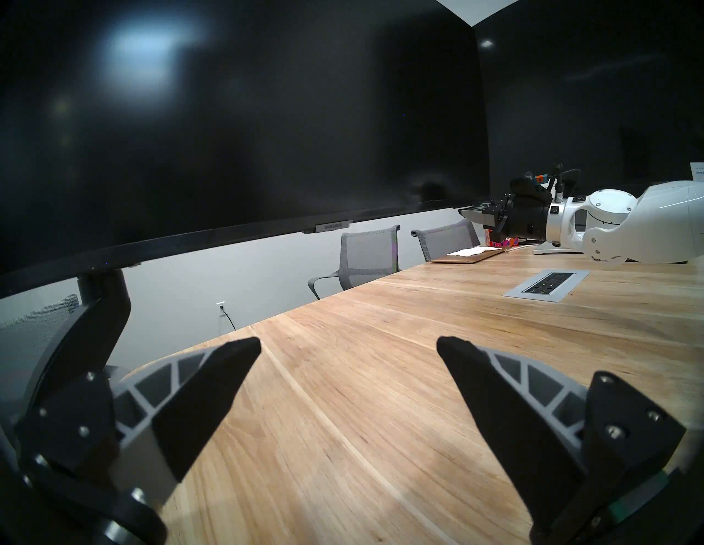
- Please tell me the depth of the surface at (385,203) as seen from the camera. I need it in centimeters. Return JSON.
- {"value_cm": 29.5}
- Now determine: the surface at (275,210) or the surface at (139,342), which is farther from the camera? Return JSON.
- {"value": "surface at (139,342)"}
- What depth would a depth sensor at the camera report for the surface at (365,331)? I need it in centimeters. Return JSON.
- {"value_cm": 51.3}
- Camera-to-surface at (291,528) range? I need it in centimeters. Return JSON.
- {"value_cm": 16.5}
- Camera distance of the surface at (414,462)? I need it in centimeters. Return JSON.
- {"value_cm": 21.0}
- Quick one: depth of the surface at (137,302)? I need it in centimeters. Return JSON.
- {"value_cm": 145.6}
